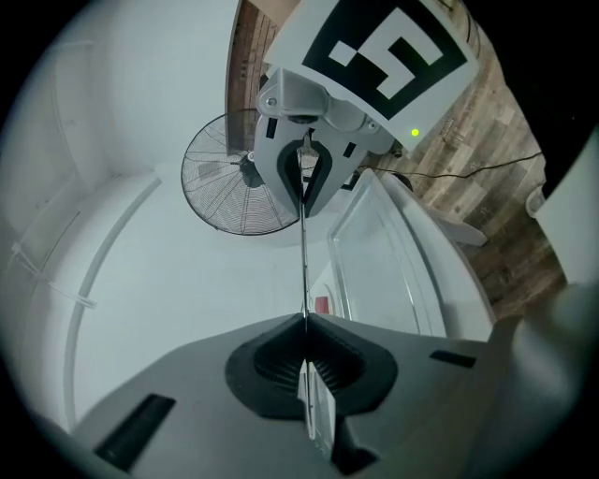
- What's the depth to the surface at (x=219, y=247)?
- 71.8 centimeters
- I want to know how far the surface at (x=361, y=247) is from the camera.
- 26.8 centimeters
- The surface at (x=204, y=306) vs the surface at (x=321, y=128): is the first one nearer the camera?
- no
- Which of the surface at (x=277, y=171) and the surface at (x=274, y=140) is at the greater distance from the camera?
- the surface at (x=277, y=171)
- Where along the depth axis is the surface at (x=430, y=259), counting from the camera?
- 13.1 centimeters
